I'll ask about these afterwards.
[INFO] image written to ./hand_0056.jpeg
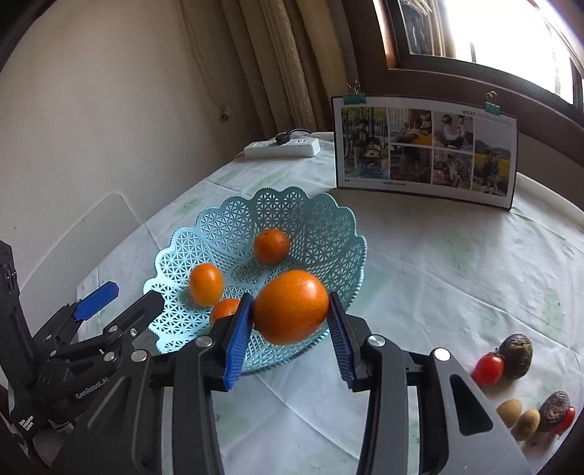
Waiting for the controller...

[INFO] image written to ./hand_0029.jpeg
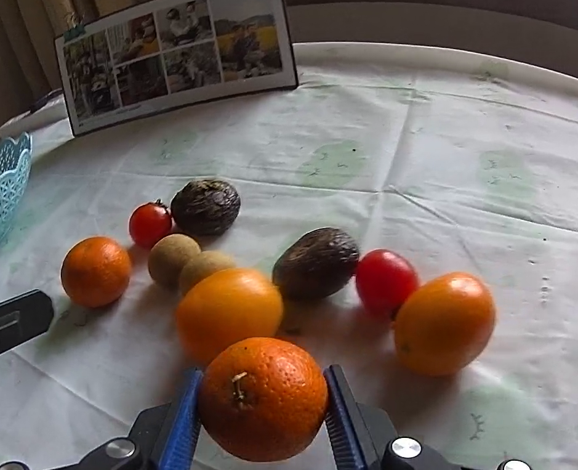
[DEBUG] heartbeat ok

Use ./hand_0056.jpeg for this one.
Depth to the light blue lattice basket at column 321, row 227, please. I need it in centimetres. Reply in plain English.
Estimated at 23.7 centimeters.

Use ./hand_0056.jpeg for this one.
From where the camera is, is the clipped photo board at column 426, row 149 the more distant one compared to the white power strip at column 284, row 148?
No.

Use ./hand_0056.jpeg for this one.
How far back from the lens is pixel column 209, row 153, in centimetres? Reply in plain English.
Roughly 75.3 centimeters from the viewpoint.

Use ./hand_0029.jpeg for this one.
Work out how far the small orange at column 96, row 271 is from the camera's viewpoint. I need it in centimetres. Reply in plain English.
Looks like 17.3 centimeters.

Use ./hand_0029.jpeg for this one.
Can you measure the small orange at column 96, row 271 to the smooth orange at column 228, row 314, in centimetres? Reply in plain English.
Approximately 8.5 centimeters.

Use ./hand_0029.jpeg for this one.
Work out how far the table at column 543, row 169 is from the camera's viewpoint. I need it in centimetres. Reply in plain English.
23.0 centimeters or so.

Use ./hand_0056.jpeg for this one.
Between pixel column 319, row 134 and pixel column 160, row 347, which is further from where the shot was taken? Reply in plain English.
Pixel column 319, row 134, I'd say.

